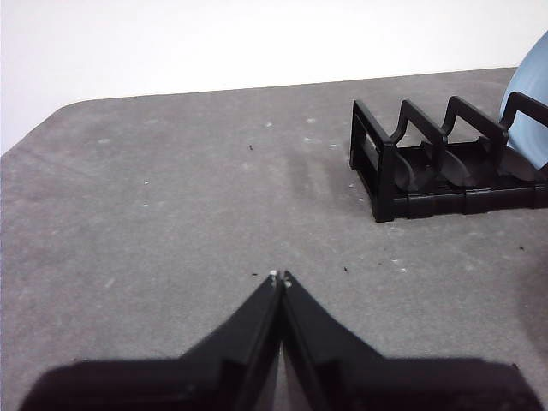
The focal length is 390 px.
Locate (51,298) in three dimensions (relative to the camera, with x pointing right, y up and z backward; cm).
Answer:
(-17.5, -7.1, -29.9)

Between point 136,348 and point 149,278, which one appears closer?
point 136,348

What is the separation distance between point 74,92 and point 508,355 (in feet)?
2.581

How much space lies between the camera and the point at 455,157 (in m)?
0.403

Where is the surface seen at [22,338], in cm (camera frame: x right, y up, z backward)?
(-17.8, -9.1, -26.9)

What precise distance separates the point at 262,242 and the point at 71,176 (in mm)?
276

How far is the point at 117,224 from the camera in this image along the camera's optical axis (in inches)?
14.96

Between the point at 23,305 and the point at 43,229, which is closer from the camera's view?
the point at 23,305

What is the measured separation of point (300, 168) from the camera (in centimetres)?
46.4

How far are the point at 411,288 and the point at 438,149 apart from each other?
131 millimetres

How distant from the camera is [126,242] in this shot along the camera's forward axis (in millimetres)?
355

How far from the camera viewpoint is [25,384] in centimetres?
23.9

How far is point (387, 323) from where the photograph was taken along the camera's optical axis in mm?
265

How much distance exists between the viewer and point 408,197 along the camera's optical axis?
359mm

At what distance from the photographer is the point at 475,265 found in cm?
30.9

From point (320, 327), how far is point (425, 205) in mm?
299

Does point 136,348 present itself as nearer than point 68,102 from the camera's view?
Yes
